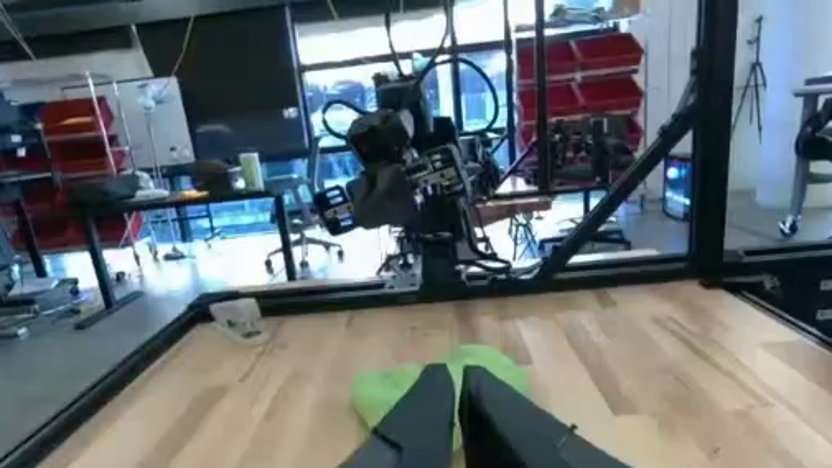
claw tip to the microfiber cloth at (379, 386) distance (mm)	374
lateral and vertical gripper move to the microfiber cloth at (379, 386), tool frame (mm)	left by 39, down by 178
